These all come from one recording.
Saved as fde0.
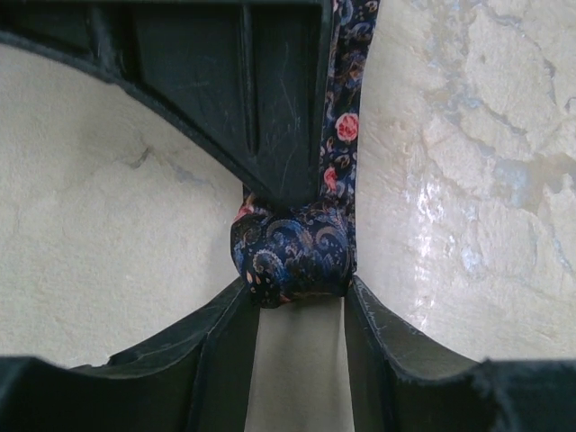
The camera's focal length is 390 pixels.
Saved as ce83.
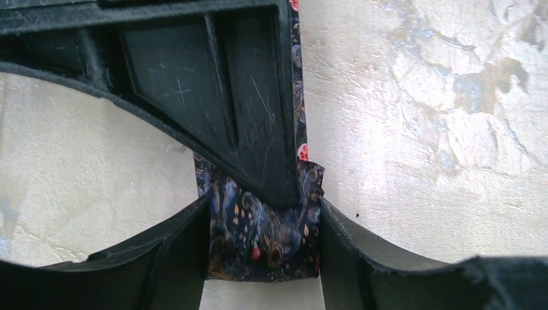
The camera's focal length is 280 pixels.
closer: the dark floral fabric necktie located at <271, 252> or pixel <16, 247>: dark floral fabric necktie located at <271, 252>
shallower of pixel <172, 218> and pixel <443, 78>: pixel <172, 218>
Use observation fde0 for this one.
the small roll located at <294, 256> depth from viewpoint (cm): 13
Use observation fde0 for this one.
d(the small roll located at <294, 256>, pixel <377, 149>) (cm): 8
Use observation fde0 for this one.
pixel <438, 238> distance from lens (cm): 17
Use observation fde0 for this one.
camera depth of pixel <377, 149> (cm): 18
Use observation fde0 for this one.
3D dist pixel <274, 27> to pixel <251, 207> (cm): 6
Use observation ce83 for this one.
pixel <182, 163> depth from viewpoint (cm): 16
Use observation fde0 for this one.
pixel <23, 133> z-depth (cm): 18
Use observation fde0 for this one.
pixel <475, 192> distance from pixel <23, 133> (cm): 20
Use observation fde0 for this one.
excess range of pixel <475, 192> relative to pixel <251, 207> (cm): 3
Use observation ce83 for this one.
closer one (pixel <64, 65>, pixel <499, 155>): pixel <64, 65>
